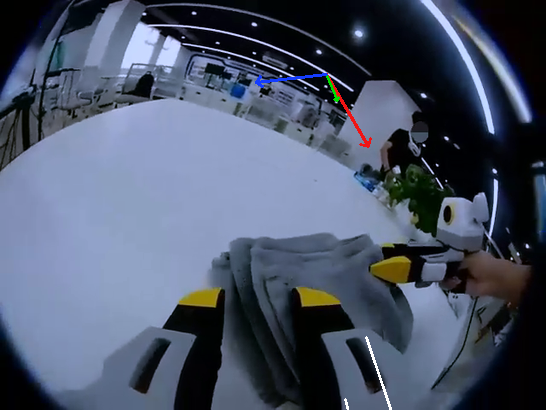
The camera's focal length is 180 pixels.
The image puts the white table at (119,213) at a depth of 14.3 cm.
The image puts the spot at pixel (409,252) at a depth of 18.8 cm.
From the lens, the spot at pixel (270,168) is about 42.3 cm away.
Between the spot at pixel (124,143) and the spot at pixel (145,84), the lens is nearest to the spot at pixel (124,143).
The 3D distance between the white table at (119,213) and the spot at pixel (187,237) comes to 8.1 cm.
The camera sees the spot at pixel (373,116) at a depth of 272.1 cm.
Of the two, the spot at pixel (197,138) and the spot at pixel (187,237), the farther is the spot at pixel (197,138).
